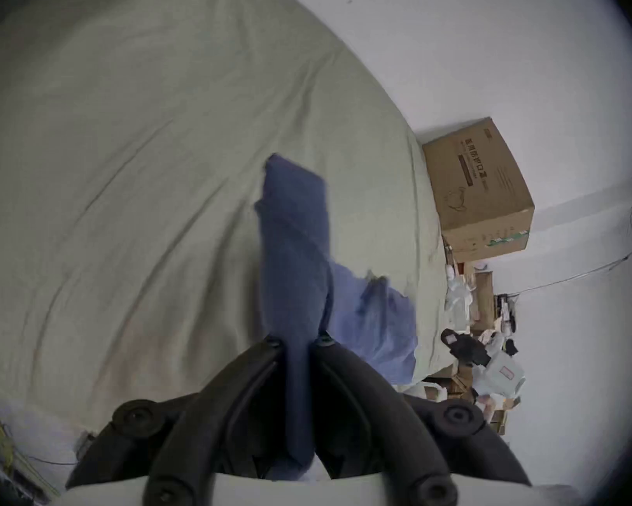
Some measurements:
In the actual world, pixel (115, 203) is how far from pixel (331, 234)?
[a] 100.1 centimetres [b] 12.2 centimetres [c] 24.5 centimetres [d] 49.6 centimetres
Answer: c
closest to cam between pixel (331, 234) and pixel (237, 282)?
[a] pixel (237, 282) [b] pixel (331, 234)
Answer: a
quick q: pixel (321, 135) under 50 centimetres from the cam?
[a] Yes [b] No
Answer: a
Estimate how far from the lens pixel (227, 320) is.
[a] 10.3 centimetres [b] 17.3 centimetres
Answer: b
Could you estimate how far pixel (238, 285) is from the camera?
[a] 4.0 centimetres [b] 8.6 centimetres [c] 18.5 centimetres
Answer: c
